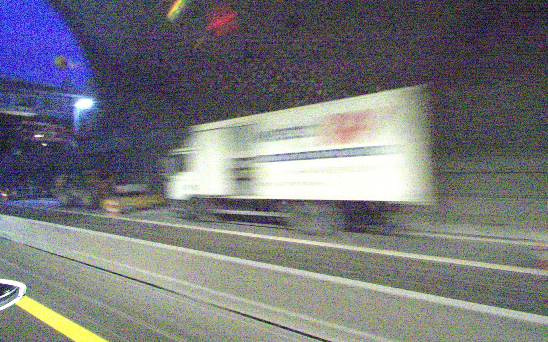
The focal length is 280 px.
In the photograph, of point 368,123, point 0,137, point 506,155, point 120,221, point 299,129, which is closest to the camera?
point 368,123

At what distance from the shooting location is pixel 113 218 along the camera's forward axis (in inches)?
407

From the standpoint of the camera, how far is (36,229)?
6.10 meters

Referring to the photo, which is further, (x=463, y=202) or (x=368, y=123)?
(x=463, y=202)

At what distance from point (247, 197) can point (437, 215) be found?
5.63m

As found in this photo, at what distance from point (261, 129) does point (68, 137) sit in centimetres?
2489

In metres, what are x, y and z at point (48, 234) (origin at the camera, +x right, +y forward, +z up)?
(-4.67, 5.78, -1.16)

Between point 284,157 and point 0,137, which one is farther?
point 0,137

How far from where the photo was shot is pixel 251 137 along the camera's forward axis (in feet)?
25.5

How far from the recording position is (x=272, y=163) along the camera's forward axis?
24.3 ft

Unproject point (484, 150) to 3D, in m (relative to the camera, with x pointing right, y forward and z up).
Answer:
(5.94, 7.92, 0.71)

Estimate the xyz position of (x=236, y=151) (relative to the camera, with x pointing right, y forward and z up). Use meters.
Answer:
(-1.09, 8.10, 0.69)

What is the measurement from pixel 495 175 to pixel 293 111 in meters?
5.94

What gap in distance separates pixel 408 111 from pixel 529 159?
4.57m

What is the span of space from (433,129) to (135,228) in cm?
932

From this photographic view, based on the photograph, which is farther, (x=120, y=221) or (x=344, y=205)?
(x=120, y=221)

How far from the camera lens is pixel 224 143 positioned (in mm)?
8182

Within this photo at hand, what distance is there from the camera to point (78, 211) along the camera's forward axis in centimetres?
1259

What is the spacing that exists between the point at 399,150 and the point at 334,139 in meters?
1.40

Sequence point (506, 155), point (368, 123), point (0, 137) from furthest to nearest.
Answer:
point (0, 137), point (506, 155), point (368, 123)

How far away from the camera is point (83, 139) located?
63.3 ft

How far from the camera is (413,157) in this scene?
6140 millimetres

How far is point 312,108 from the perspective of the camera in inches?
264
